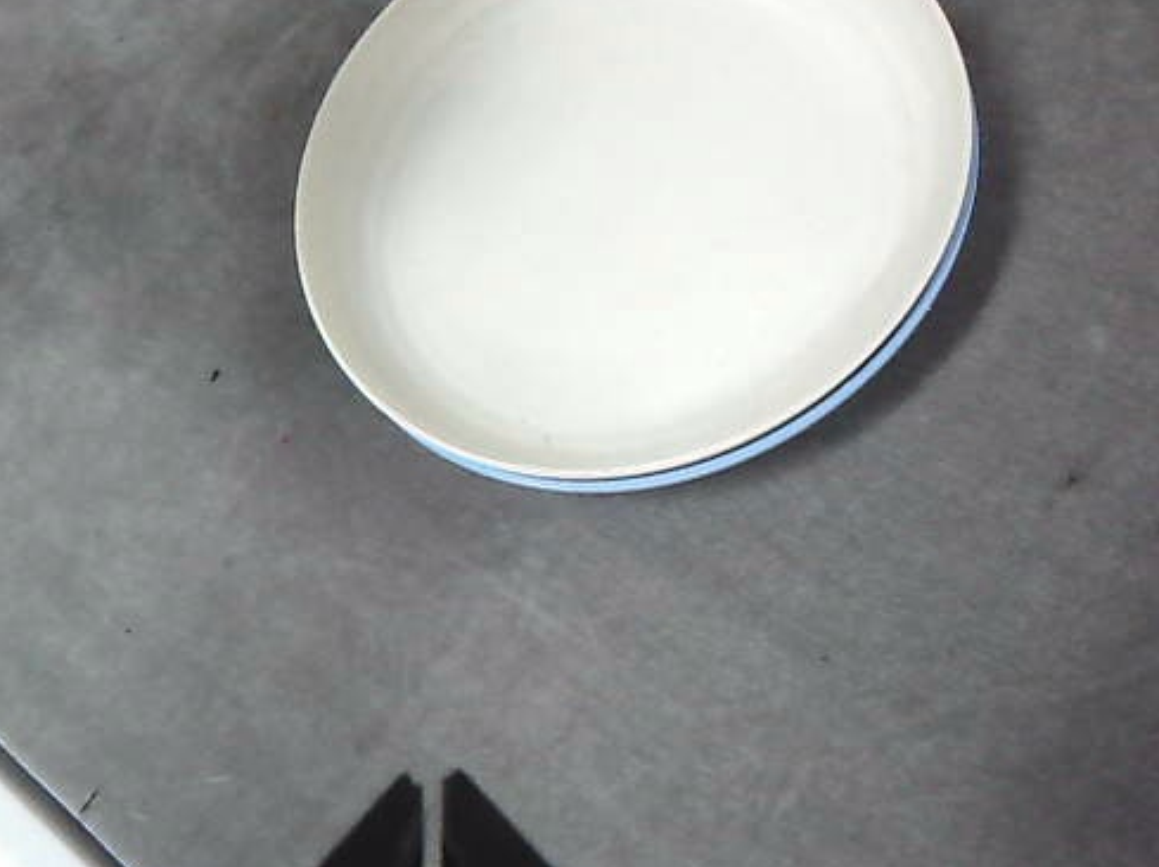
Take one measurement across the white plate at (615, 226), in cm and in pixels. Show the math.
Physical size ≈ 20.5 cm
Opposite edges: (297, 235), (958, 235)
Size in the image = 958 - 297 = 661 px
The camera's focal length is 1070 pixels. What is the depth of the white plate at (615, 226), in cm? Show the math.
Depth = focal length · physical size / size in the image = 1070 · 20.5 / 661 = 33.2 cm
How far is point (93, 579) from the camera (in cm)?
39.0
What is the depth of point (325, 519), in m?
0.364
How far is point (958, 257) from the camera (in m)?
0.313
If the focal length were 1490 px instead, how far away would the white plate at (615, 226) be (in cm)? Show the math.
Depth = focal length · physical size / size in the image = 1490 · 20.5 / 661 = 46.2 cm
